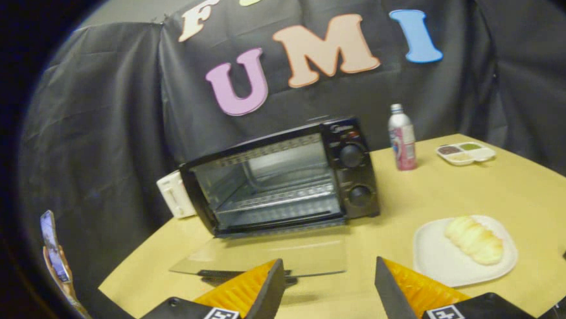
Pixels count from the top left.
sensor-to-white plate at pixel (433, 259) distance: 7.8 inches
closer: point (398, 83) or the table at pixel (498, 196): the table at pixel (498, 196)
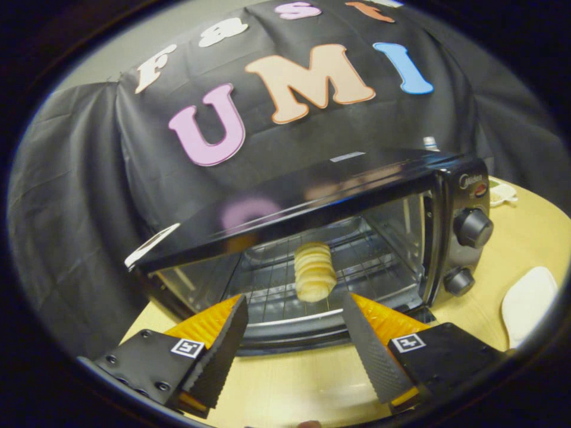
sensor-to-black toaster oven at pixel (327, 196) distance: 5.0 inches
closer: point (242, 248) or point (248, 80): point (242, 248)
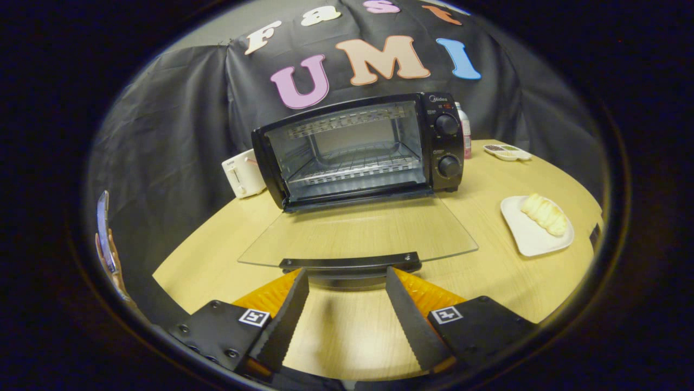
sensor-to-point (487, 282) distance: 5.3 inches
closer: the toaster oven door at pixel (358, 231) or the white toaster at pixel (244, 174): the toaster oven door
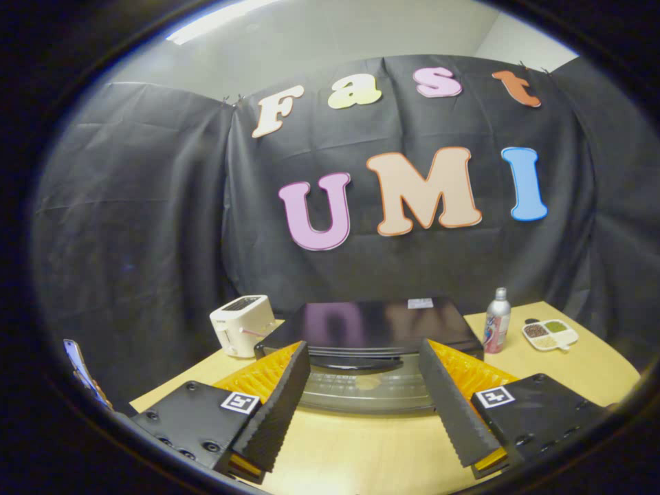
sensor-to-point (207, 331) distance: 34.6 inches
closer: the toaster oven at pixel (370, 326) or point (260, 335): the toaster oven at pixel (370, 326)
